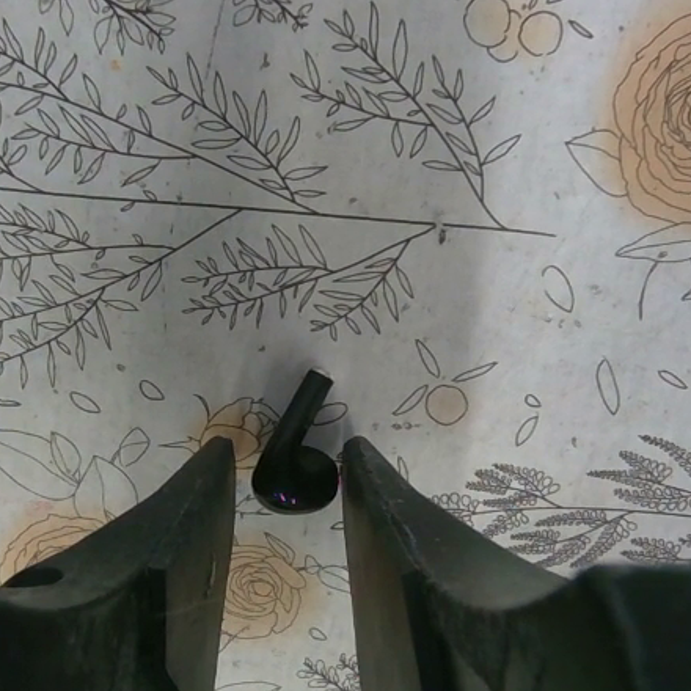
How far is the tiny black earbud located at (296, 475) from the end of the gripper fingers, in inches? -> Around 0.2 in, I'd say.
